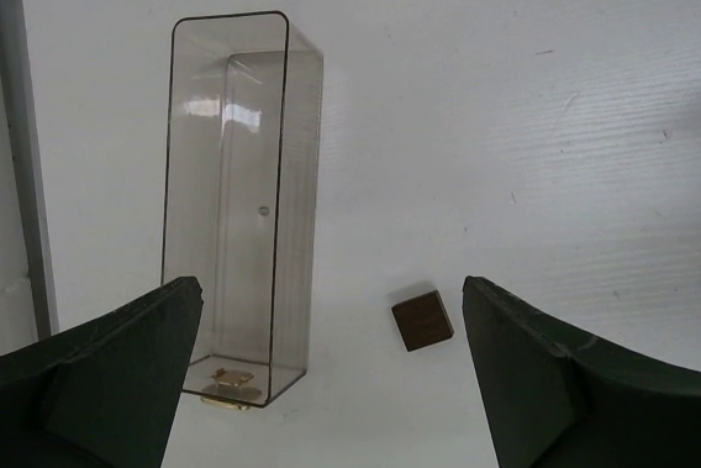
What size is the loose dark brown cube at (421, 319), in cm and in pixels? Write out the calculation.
Physical size: about 3.1 cm
Endpoints: (414, 298), (431, 345)
Apparent size = sqrt((431 - 414)^2 + (345 - 298)^2) = 50 px
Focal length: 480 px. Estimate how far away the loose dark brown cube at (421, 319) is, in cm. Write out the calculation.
Distance from the camera = focal length * physical size / apparent size = 480 * 3.1 / 50 = 29.8 cm
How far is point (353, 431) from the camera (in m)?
0.325
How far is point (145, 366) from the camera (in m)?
0.111
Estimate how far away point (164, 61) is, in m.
0.366
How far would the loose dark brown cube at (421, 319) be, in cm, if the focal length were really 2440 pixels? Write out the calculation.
Distance from the camera = focal length * physical size / apparent size = 2440 * 3.1 / 50 = 151.3 cm
